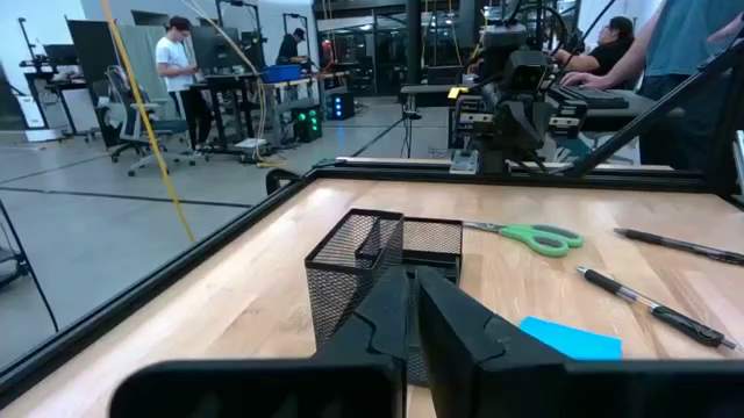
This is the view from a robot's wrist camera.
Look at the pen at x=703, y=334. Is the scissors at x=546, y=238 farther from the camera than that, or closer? Farther.
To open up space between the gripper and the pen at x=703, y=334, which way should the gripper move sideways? Left.
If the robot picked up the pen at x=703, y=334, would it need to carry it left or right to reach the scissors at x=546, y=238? Left.
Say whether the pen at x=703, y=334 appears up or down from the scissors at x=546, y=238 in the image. Down.
